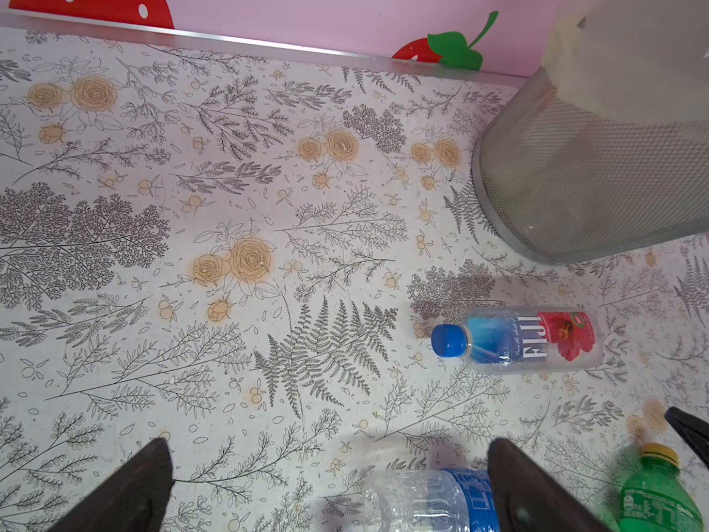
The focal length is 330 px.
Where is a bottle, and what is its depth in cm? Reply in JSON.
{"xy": [502, 338], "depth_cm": 30.5}
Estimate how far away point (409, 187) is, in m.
0.395
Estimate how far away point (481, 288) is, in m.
0.384
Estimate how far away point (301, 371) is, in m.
0.311
